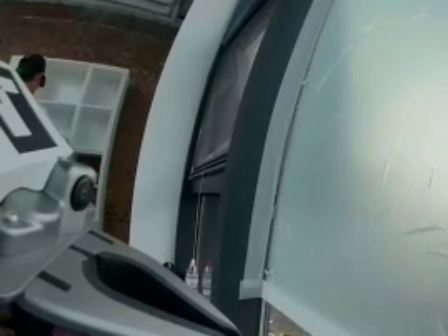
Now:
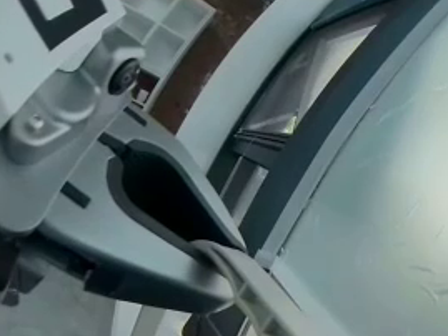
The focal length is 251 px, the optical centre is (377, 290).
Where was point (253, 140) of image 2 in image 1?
[204, 173]
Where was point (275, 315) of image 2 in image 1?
moved
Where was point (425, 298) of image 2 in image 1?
[444, 266]
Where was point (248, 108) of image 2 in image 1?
[192, 147]
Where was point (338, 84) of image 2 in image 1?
[259, 72]
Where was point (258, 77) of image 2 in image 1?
[191, 112]
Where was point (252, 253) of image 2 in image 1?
[236, 288]
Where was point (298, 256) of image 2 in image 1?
[285, 273]
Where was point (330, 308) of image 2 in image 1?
[336, 319]
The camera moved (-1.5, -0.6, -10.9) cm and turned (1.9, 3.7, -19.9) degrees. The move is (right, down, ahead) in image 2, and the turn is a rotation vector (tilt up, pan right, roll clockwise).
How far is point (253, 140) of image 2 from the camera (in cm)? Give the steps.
Match in image 1: (204, 173)
Lens distortion: too large to triangulate
Depth by eye ~ 93.0 cm
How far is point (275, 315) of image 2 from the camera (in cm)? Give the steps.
Match in image 1: it moved, so can't triangulate
Depth by eye ~ 11.0 cm
